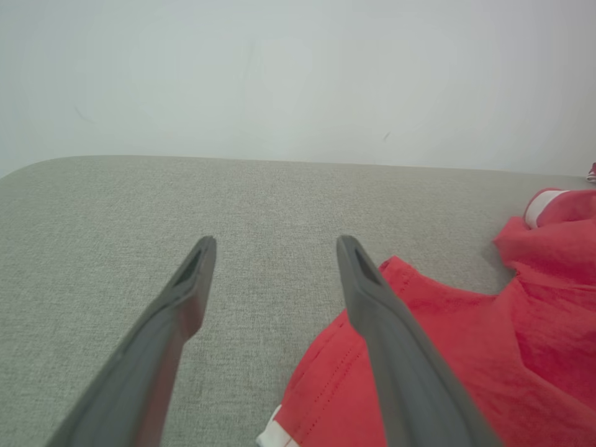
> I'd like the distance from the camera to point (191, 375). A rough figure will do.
The depth is 16 cm.
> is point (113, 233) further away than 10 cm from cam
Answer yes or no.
yes
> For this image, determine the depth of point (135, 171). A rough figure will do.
37 cm.
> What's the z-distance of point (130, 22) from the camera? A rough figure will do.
It's roughly 47 cm from the lens.
